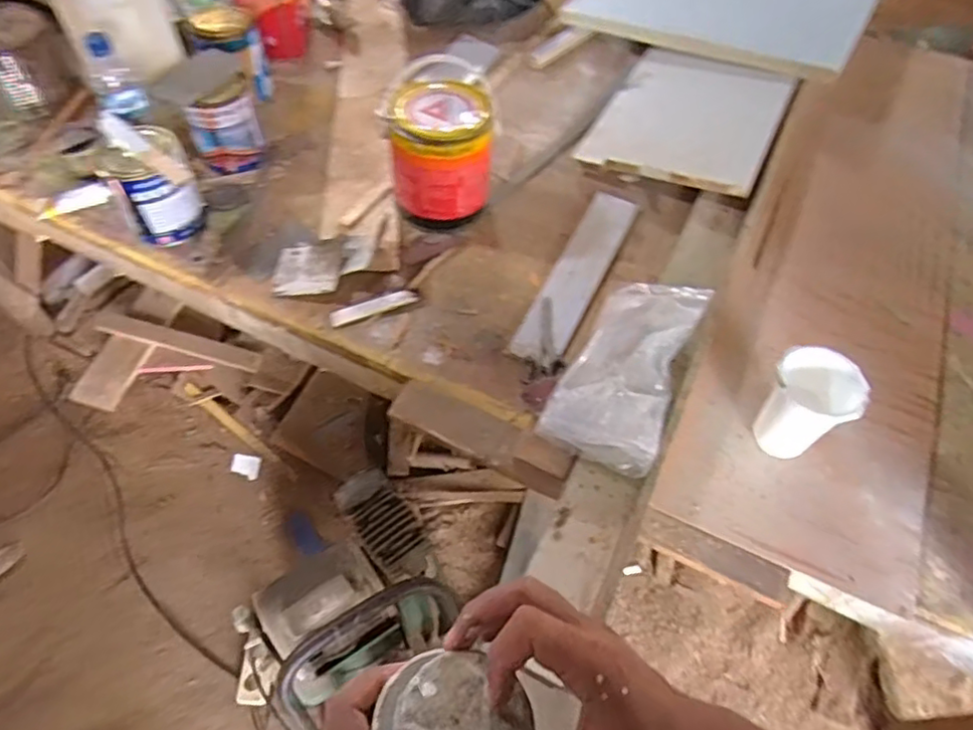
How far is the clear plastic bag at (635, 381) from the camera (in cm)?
81.3
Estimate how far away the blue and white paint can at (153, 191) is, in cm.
92.4
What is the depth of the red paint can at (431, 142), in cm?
95.3
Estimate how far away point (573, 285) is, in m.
0.933
